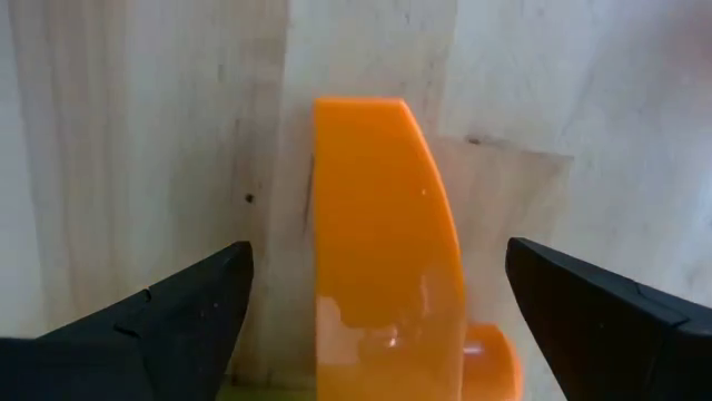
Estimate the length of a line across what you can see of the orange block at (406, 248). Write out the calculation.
Actual size ≈ 3.3 cm
Endpoints: (316, 250), (459, 248)
Size in pixels = sqrt((459 - 316)^2 + (250 - 248)^2) = 143 px
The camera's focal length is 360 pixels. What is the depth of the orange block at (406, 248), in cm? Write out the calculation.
Depth = focal length * actual size / size in pixels = 360 * 3.3 / 143 = 8.3 cm
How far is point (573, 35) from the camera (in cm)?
10.2
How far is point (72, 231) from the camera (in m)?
0.113
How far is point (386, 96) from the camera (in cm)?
10.5
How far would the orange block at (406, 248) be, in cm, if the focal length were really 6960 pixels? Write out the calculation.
Depth = focal length * actual size / size in pixels = 6960 * 3.3 / 143 = 160.6 cm
